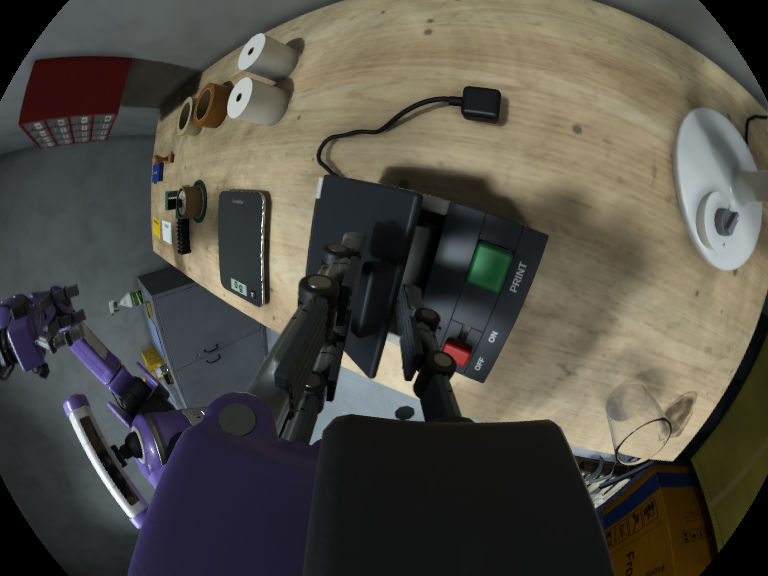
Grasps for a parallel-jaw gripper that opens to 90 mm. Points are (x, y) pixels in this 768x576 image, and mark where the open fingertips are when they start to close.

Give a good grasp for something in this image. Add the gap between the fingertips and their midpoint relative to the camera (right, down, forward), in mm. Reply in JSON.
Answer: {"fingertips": [[251, 78], [278, 35]], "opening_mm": 90, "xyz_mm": [-200, -388, 274]}

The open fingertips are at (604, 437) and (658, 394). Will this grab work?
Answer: Yes

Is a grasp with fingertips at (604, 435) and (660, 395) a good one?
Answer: Yes

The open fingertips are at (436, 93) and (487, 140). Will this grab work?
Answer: Yes

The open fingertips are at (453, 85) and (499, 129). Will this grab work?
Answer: No

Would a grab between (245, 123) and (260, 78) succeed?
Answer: Yes

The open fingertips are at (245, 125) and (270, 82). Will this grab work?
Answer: Yes

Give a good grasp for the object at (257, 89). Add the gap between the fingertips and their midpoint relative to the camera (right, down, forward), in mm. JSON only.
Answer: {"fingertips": [[244, 125], [264, 77]], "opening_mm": 90, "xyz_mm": [-213, -306, 305]}

